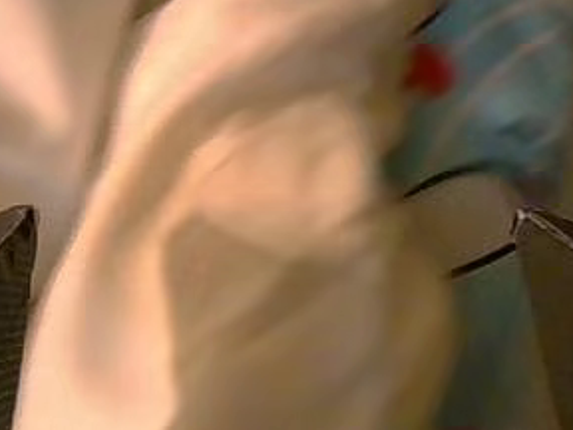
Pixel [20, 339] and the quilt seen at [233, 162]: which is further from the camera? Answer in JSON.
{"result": "quilt seen at [233, 162]"}
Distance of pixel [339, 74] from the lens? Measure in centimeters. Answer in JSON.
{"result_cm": 15.9}
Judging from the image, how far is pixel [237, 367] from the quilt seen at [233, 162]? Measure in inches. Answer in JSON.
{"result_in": 1.5}
